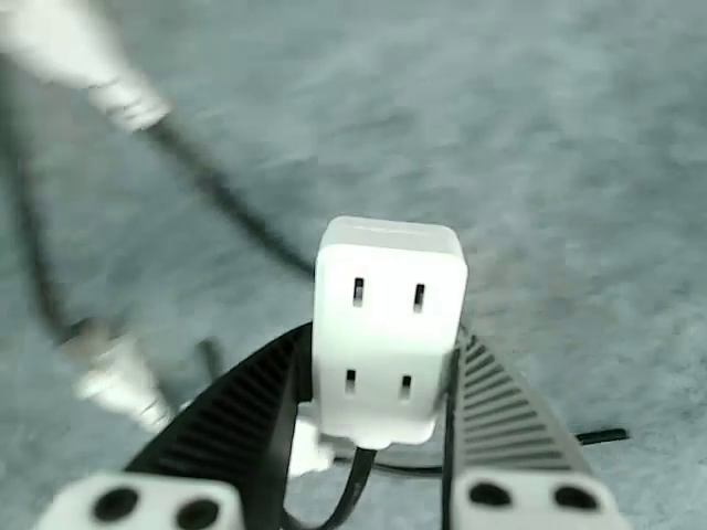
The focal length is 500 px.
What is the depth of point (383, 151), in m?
0.15
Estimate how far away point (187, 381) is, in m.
0.19
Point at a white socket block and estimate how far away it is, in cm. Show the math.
Position in the image: (391, 278)
Endpoints: (313, 328), (454, 341)
Size in the image = √((454 − 313)² + (341 − 328)²) = 142 px
Real size ≈ 3.1 cm
Depth = focal length × real size ÷ size in the image = 500 × 3.1 ÷ 142 = 10.9 cm
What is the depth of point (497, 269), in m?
0.17
